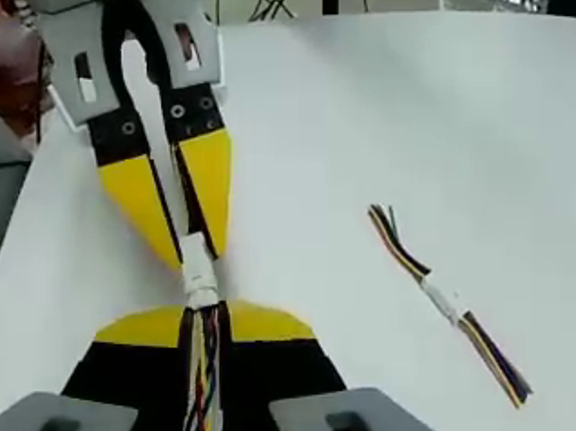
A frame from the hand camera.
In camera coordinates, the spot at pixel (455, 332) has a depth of 192 mm.
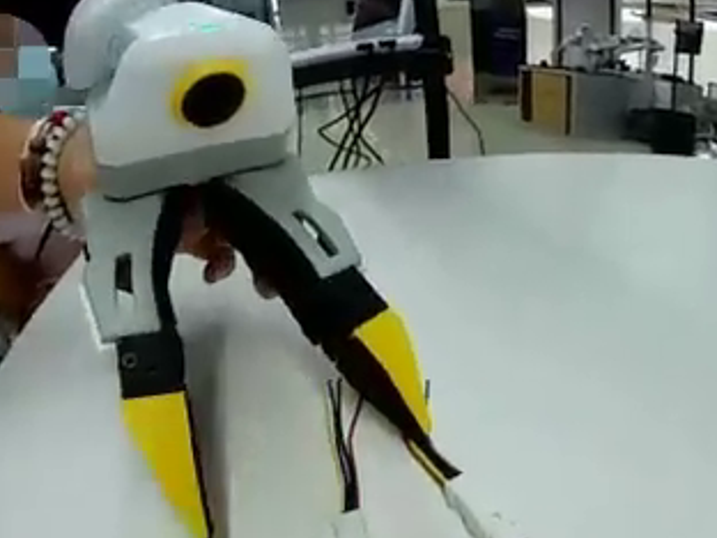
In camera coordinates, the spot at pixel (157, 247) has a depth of 170 mm.
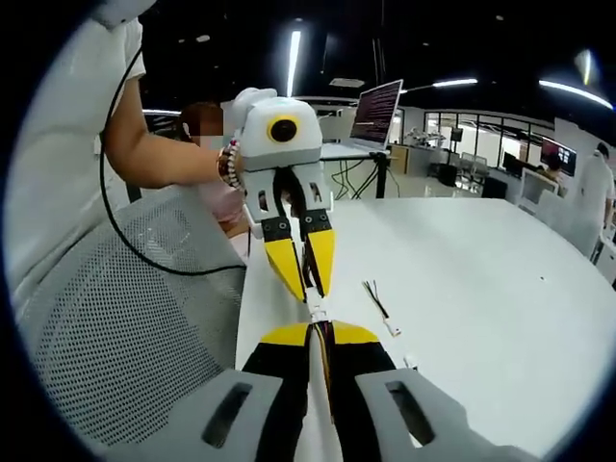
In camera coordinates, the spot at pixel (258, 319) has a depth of 232 mm.
